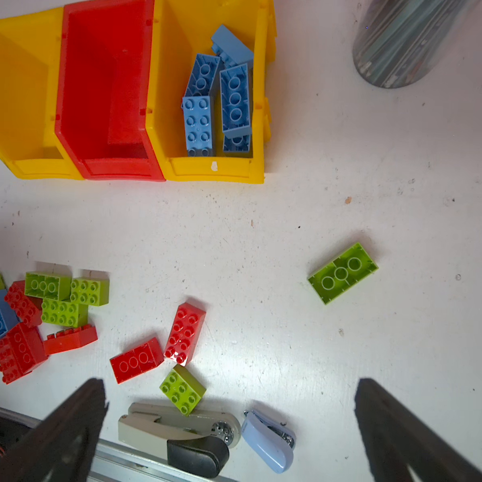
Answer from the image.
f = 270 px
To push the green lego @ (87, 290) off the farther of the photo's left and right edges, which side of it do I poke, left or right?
left

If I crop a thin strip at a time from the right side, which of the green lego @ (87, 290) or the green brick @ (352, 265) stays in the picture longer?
the green lego

